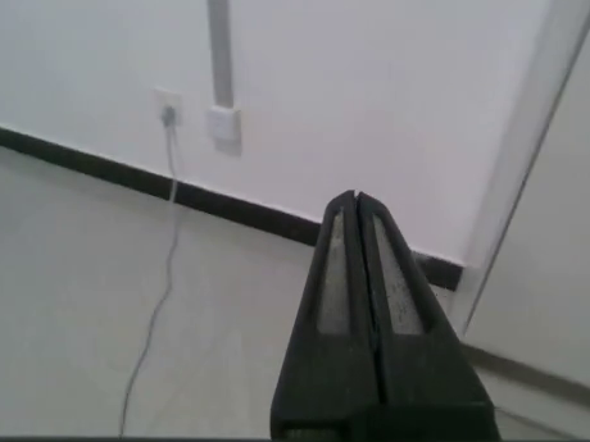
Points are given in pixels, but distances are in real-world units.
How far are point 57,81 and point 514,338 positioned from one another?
101.7cm

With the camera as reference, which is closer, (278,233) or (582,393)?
(582,393)

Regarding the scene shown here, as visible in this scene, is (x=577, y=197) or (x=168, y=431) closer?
(x=577, y=197)

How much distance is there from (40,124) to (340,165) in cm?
75.7

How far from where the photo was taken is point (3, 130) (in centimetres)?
110.6

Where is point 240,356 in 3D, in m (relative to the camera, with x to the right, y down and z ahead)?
(-0.088, 0.221, 0.686)

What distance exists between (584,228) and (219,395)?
538 millimetres

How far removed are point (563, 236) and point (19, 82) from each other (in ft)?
3.701

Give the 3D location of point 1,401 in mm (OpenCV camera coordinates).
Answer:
(-444, 275, 658)

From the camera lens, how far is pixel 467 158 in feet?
2.157

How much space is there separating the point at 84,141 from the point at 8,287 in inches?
14.52

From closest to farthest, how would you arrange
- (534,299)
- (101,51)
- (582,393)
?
(534,299), (582,393), (101,51)

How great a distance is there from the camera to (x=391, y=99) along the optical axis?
66.1 centimetres

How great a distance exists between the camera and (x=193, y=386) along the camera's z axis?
655 mm

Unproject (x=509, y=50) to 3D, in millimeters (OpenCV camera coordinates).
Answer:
(298, -237, 560)

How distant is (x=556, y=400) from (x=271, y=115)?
657mm

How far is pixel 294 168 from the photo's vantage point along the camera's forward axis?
803 millimetres

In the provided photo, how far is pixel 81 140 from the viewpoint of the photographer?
1009 millimetres

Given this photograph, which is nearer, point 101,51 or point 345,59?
point 345,59

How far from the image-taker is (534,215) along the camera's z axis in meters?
0.429

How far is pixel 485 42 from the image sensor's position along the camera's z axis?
0.569m

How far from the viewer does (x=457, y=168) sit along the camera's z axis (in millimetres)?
673

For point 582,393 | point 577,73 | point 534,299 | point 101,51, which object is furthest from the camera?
point 101,51
